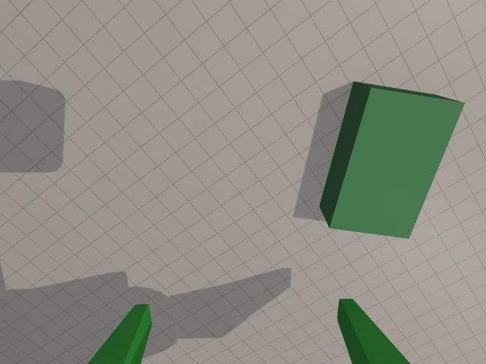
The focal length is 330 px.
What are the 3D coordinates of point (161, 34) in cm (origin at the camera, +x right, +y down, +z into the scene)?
(-3.2, -5.8, 13.0)

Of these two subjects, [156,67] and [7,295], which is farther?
[7,295]

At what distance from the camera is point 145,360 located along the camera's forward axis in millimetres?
202

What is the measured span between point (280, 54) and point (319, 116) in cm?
3.1

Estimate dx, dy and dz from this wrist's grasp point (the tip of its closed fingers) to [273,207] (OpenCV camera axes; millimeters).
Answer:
(14, -43, 18)

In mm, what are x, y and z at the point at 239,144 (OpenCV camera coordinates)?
(-2, -17, 148)

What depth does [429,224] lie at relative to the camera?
16.5 cm

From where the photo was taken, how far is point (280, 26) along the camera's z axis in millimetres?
129

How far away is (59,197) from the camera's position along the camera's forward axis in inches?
6.22

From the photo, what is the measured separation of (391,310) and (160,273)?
0.131m

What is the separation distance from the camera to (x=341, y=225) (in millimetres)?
141

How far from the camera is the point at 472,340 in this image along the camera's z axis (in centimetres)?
19.6

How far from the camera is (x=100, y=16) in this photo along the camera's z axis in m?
0.128

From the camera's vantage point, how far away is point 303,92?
0.457 feet

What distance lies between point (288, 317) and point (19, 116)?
16.9 cm

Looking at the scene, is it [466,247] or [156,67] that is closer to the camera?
[156,67]

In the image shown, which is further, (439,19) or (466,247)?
(466,247)

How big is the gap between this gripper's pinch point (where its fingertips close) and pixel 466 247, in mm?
120

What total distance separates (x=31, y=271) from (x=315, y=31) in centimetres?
18.3

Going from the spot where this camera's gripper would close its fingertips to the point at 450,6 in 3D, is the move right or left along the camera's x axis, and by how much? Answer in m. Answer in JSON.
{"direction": "right", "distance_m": 0.079}

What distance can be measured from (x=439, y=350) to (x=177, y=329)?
15.7 centimetres

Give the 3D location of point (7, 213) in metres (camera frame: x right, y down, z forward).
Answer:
(-0.115, 0.015, 0.162)

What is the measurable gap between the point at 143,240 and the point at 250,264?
5.7 cm

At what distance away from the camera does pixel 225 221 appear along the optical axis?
0.537 ft
